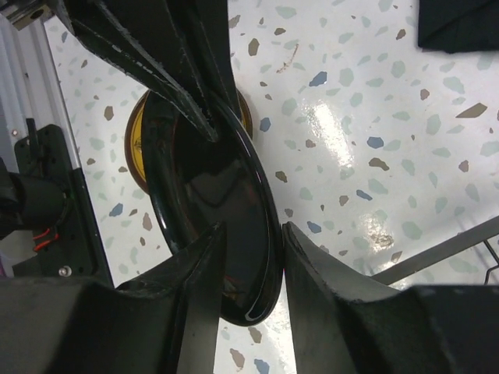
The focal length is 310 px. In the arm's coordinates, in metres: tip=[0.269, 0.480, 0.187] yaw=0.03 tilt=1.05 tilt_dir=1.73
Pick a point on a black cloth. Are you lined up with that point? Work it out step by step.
Black cloth: pixel (454, 26)
Going straight down, the gripper lands at: (252, 228)
Gap right in the image ≈ 0.159 m
Gap up in the image ≈ 0.191 m
Image right, in the arm's axes = (cos(yaw), sin(yaw)) = (cos(0.03), sin(0.03)) = (1.000, 0.030)
Image up, in the arm's axes = (-sin(yaw), cos(yaw)) = (-0.030, 1.000)
Move = gap right * image right + gap up * image up = 0.159 * (1.000, 0.030) + 0.191 * (-0.030, 1.000) = (0.153, 0.196) m
New position = tip + move = (0.269, 0.480) + (0.153, 0.196) = (0.422, 0.676) m
Length of the move = sqrt(0.153^2 + 0.196^2) = 0.249 m
Lined up (within 0.02 m)? 0.249 >= 0.02, so no
